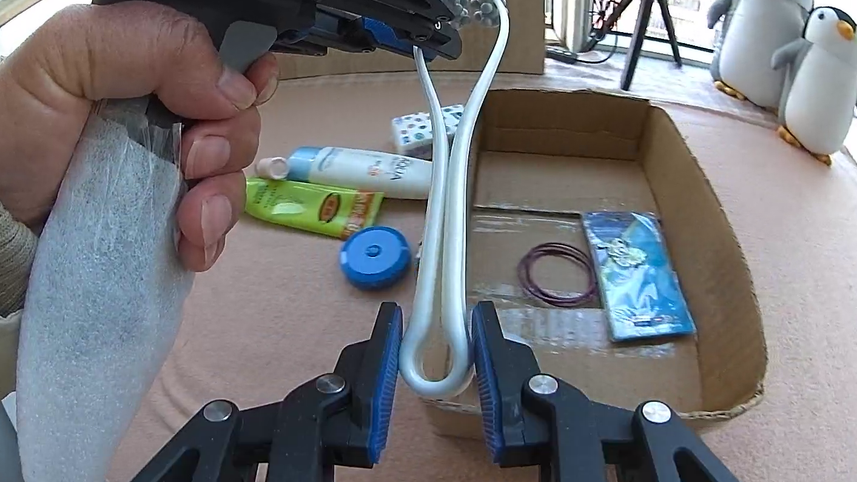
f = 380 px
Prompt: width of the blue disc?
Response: around 0.05 meters

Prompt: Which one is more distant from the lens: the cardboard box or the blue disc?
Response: the cardboard box

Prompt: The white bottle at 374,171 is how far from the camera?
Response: around 0.31 meters

